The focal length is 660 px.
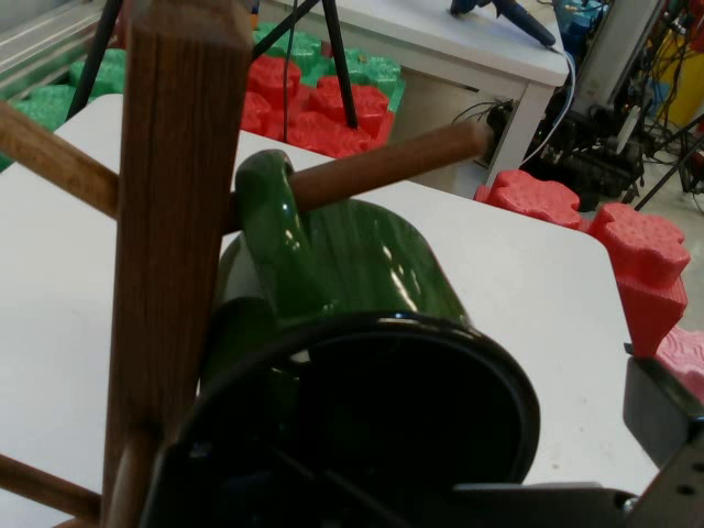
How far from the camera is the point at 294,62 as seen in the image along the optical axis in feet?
3.819

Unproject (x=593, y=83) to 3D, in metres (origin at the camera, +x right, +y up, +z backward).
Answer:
(0.738, 0.554, -2.057)

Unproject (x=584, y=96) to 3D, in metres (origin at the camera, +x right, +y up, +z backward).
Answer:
(0.723, 0.522, -2.090)

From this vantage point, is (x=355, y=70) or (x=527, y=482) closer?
(x=527, y=482)

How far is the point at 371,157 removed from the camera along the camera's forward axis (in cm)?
15.0

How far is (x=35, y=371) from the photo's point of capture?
44.8 cm

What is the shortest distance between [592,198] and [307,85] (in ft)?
3.879

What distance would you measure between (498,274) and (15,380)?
0.435m

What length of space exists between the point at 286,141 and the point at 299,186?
773mm

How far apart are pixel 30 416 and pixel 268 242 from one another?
1.125ft

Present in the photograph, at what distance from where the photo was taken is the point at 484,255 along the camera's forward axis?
2.248 feet

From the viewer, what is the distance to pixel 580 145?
6.663 ft

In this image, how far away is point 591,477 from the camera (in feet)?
1.592

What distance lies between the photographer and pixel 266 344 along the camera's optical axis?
0.144 meters

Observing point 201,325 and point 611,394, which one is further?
point 611,394

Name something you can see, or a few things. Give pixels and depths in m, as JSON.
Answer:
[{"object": "peg", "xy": [385, 165], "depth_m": 0.148}]

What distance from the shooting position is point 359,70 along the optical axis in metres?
1.162

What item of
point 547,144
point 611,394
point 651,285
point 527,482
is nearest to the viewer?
point 527,482
